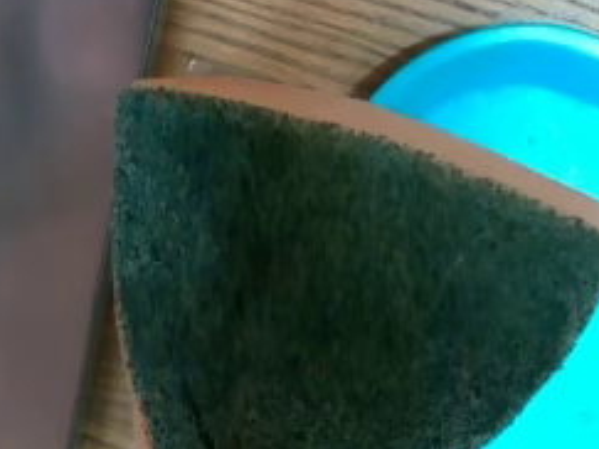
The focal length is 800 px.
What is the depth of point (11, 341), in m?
0.254
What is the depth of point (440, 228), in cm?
8.9
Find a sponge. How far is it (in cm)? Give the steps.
Pixel: (363, 270)
Edges: (117, 292), (530, 396)
Apparent size = sqrt((530 - 117)^2 + (396 - 292)^2) = 426 px
True size: about 5.1 cm
Depth = focal length * true size / apparent size = 800 * 5.1 / 426 = 9.6 cm
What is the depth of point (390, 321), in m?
0.090
